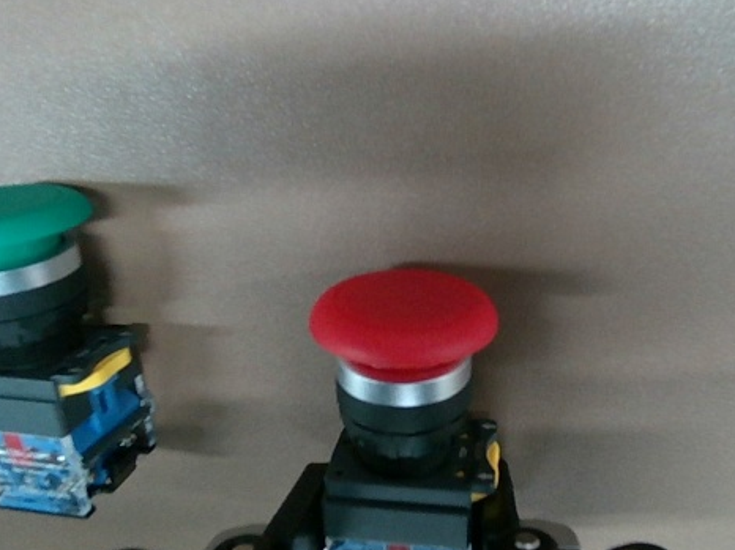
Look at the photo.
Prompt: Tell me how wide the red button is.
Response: 4 cm.

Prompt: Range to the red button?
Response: 13 cm.

